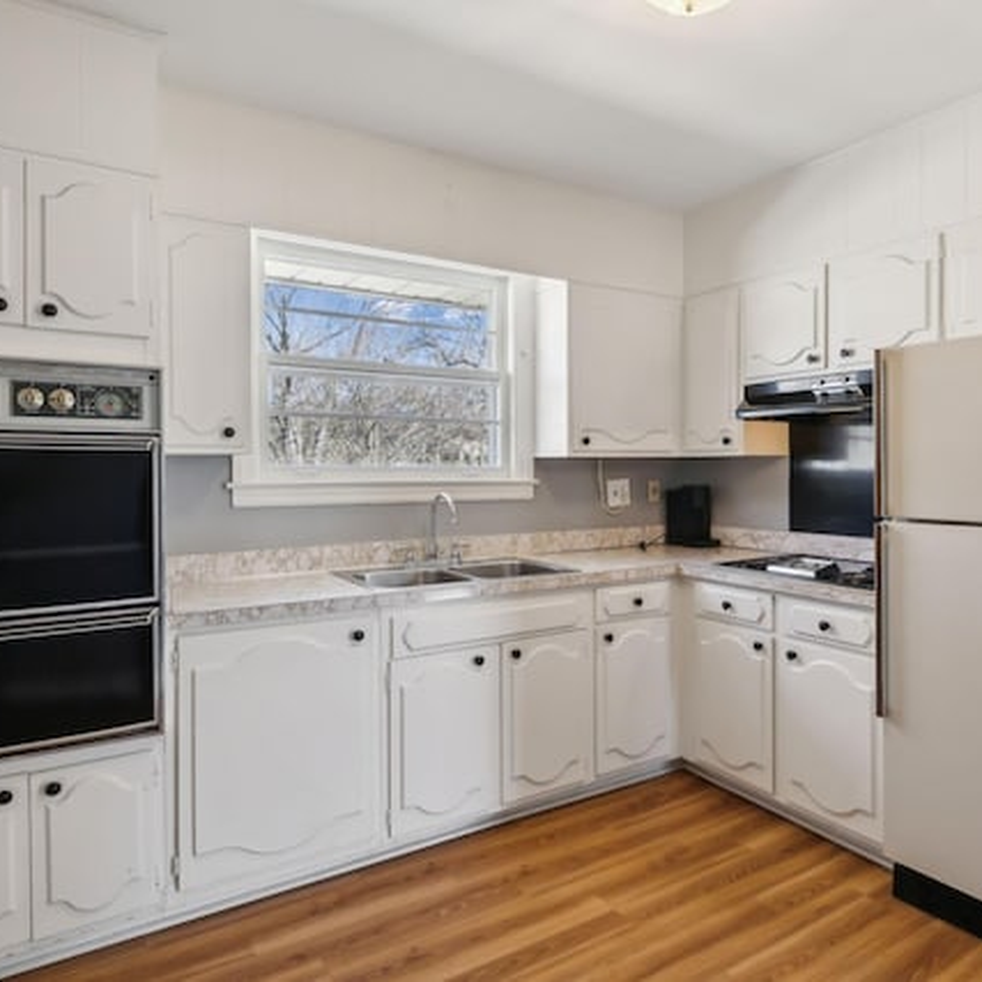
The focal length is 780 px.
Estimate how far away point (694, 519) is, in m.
3.73
